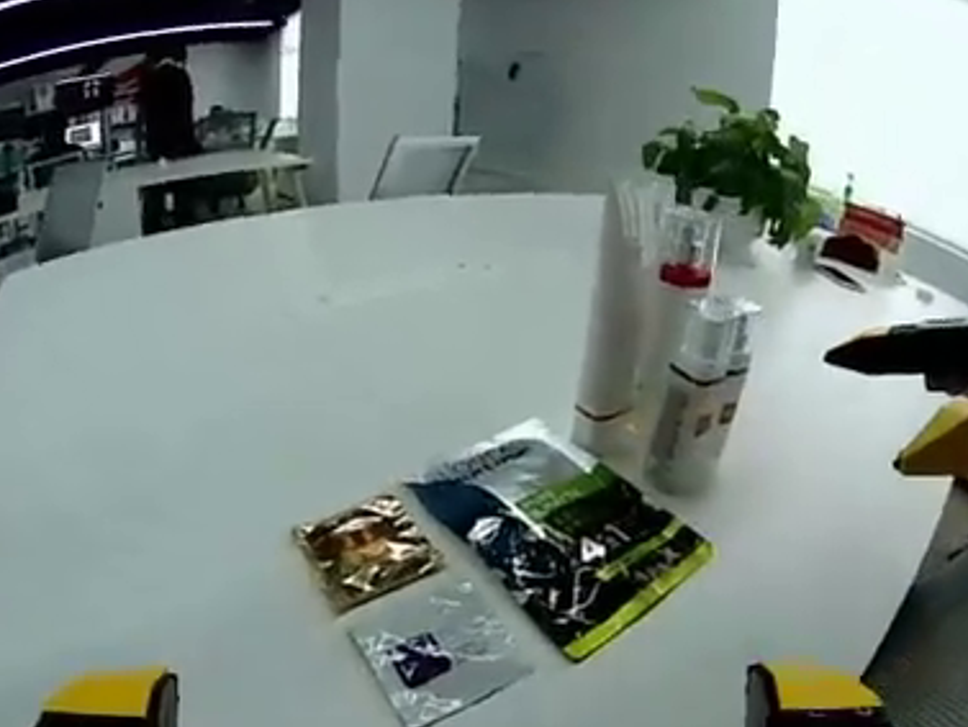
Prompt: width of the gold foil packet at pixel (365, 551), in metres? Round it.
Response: About 0.06 metres

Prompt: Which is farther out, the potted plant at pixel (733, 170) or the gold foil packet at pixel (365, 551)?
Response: The potted plant

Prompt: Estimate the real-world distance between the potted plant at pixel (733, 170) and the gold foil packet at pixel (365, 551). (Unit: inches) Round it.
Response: About 38 inches

